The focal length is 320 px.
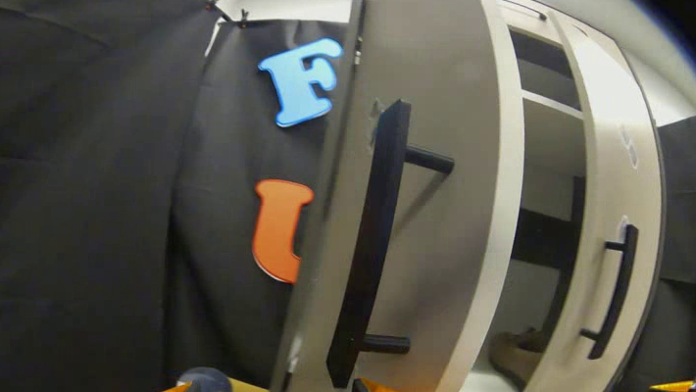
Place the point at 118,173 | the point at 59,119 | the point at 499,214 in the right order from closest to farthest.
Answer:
the point at 499,214 < the point at 59,119 < the point at 118,173

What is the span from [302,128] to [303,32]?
290mm

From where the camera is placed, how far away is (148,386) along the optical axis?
0.392 m

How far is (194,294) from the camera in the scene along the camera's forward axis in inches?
19.33

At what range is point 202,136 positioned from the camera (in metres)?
0.527

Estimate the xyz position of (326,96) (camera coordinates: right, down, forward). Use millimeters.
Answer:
(-35, -230, 609)

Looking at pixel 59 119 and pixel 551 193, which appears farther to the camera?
pixel 551 193

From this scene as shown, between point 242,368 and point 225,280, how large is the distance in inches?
8.69

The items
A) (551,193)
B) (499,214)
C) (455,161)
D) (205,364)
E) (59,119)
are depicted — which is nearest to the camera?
(499,214)

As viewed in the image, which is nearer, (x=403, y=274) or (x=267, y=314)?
(x=403, y=274)

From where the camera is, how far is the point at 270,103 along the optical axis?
59.9cm

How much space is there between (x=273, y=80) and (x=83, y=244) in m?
0.501

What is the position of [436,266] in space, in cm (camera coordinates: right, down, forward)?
(3.8, 3.2, 12.5)

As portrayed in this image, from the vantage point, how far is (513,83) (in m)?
0.113

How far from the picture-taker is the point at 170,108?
0.468 m

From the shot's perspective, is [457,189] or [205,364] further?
[205,364]

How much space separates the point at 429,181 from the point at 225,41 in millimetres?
675

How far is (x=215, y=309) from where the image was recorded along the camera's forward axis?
19.54 inches

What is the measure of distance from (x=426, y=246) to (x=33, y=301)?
458 mm

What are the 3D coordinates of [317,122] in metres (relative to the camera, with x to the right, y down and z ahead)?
(-0.056, -0.165, 0.603)

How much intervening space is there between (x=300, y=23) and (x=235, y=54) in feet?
0.599

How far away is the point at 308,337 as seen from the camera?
221mm

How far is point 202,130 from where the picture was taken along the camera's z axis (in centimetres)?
52.9
